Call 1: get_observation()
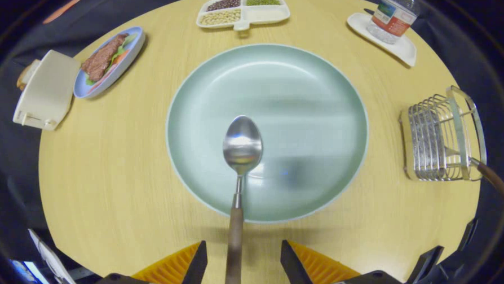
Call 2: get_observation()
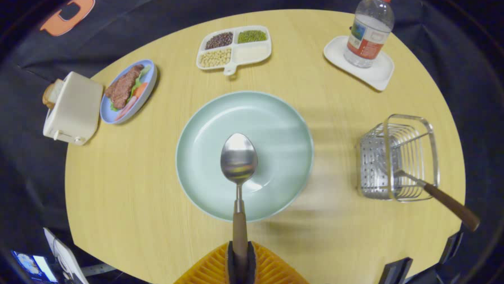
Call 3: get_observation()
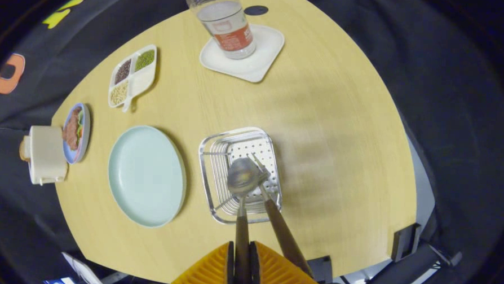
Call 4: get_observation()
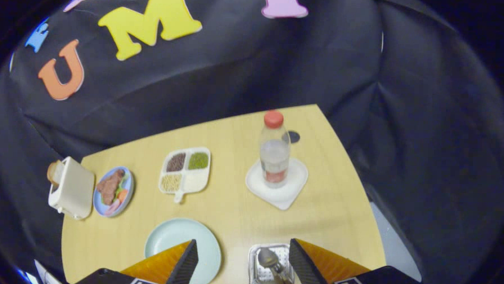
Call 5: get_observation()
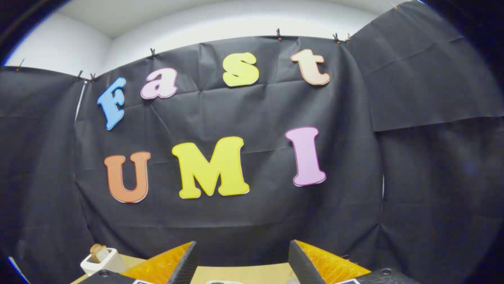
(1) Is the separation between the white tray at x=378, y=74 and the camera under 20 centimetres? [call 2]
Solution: no
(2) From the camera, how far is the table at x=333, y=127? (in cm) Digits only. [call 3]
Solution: 25.3
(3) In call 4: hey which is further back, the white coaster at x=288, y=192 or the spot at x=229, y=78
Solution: spot at x=229, y=78
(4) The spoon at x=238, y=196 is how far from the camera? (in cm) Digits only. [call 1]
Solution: 15.6
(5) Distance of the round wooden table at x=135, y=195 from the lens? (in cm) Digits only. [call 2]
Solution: 29.0
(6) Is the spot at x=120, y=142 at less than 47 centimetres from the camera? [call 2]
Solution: yes
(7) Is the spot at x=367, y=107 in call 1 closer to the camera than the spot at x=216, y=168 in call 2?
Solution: yes
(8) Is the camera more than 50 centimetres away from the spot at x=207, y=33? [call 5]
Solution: yes
